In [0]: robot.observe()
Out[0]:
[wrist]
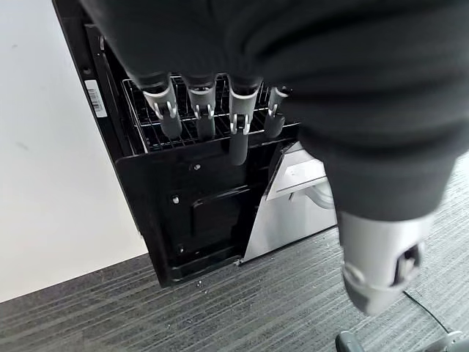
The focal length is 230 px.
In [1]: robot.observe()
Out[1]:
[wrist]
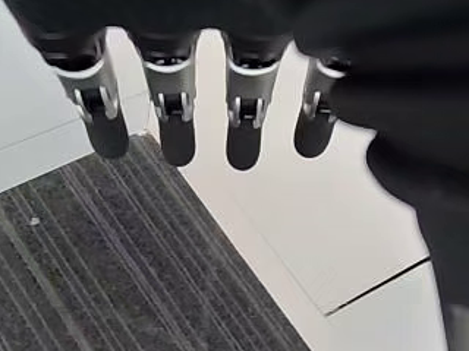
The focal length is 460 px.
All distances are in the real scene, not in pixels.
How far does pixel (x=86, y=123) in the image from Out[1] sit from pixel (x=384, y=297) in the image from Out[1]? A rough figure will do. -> 0.40 m.
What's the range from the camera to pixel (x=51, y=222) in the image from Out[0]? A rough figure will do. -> 0.50 m.
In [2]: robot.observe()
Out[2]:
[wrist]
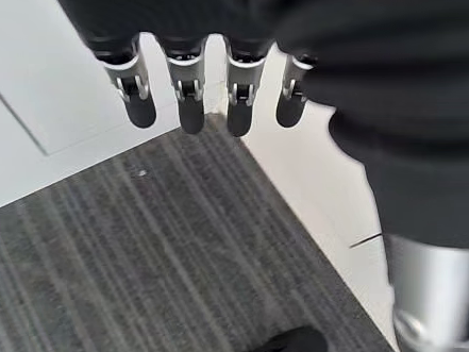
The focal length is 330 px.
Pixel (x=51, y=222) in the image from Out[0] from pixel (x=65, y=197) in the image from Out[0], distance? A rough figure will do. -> 0.08 m.
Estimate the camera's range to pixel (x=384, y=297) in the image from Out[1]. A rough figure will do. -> 0.47 m.
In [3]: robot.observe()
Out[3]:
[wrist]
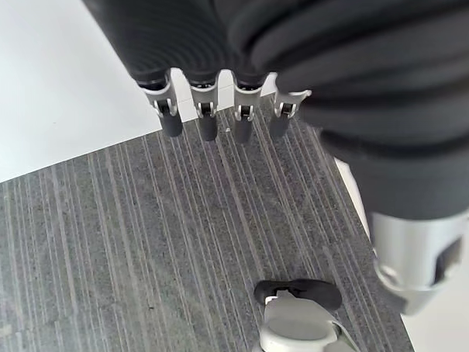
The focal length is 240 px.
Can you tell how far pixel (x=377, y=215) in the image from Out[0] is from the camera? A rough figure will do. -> 0.07 m.
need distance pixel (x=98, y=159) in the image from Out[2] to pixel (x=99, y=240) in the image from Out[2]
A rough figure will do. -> 0.17 m.
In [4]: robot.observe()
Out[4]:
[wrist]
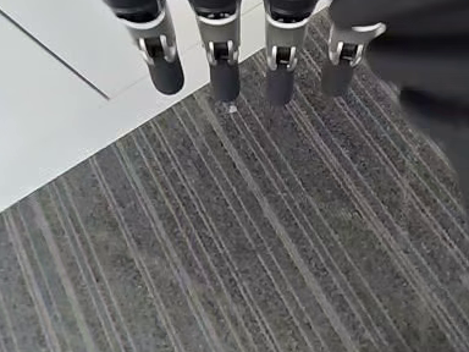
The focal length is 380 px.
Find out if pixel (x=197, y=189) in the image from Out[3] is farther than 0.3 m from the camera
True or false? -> True.
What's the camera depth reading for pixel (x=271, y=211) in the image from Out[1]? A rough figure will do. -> 0.60 m.
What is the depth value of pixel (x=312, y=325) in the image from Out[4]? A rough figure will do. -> 0.49 m.
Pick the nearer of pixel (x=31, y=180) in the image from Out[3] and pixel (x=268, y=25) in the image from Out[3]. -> Pixel (x=268, y=25) in the image from Out[3].
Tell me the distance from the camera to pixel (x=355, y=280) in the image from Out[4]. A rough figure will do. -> 0.49 m.
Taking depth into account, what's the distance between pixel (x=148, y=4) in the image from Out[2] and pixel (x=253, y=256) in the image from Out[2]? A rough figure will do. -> 0.63 m.
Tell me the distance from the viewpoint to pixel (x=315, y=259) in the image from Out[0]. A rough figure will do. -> 0.80 m.
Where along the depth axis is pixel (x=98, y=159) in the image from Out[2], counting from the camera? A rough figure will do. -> 0.70 m.
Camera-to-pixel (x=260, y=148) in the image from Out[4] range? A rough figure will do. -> 0.56 m.
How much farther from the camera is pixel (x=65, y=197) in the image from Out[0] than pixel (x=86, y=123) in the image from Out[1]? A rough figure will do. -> 0.30 m.
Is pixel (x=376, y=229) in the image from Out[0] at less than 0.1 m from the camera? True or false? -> True.
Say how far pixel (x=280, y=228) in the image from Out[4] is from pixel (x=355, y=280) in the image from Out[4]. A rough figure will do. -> 0.12 m.
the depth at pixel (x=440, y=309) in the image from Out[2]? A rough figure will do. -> 0.07 m.
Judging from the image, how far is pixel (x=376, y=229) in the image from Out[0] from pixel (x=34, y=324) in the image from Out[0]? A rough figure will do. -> 0.85 m.
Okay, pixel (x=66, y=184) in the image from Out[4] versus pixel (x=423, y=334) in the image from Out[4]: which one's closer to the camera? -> Pixel (x=423, y=334) in the image from Out[4].
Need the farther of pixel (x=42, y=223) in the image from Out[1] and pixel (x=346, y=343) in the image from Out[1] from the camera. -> Pixel (x=42, y=223) in the image from Out[1].
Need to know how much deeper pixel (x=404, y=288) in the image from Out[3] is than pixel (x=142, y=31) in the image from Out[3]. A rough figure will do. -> 0.04 m.
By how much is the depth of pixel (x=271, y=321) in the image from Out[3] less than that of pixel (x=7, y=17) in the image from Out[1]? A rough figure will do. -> 0.24 m.
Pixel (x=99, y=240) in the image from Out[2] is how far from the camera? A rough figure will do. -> 0.63 m.
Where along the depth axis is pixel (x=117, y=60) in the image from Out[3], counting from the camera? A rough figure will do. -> 0.46 m.
